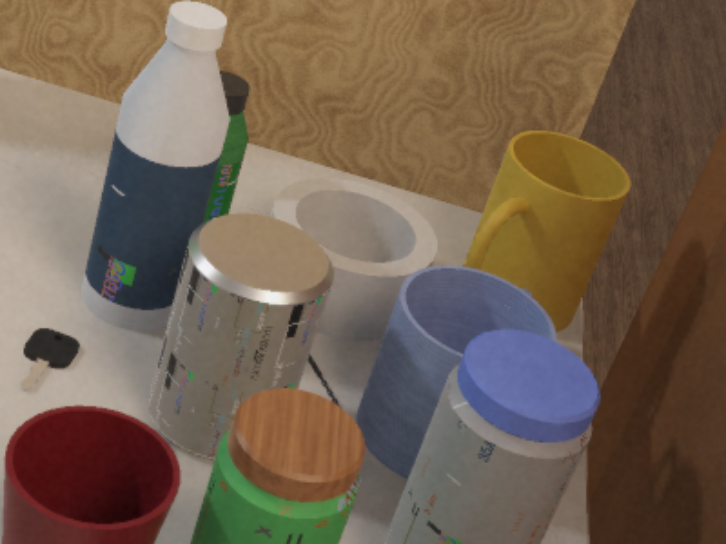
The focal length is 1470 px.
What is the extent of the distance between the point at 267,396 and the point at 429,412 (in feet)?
0.52

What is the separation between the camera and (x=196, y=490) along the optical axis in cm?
73.6

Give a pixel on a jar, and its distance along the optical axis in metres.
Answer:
(273, 510), 0.598 metres

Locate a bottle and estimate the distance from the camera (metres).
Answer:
(158,173), 0.767 metres

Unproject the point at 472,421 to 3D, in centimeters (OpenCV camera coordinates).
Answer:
(4.8, 6.5, 64.2)

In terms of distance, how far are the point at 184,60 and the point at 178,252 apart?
0.11 metres

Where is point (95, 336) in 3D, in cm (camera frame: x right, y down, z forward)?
(-14.8, 3.6, 81.2)

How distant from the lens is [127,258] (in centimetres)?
79.8

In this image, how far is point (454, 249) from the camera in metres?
0.99

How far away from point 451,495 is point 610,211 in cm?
29.2

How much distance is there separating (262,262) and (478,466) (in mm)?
152

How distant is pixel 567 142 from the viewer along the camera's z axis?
941mm

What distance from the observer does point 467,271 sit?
808mm

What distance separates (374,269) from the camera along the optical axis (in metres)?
0.85

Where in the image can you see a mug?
(549, 220)

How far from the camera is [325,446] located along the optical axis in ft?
2.00

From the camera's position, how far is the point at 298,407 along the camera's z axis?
2.049 ft
